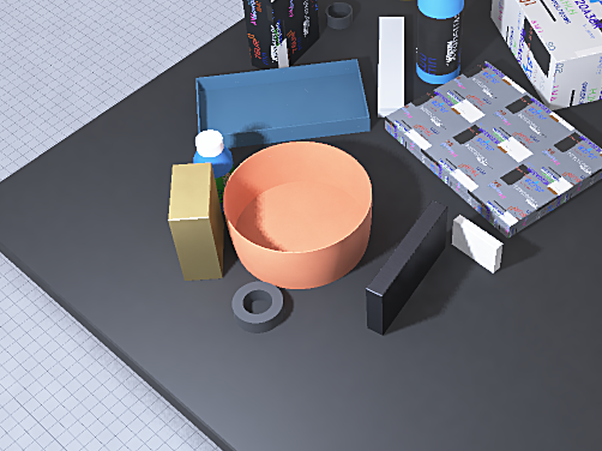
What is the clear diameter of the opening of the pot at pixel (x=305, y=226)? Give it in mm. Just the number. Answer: 162
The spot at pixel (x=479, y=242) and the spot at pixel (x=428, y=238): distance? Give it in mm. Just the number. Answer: 64
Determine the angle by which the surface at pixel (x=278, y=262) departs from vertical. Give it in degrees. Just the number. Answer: 2
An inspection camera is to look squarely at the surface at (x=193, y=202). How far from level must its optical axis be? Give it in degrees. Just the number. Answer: 90
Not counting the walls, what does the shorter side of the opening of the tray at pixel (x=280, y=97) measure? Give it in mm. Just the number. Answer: 108
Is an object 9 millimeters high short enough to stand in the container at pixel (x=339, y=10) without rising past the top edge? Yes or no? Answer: yes
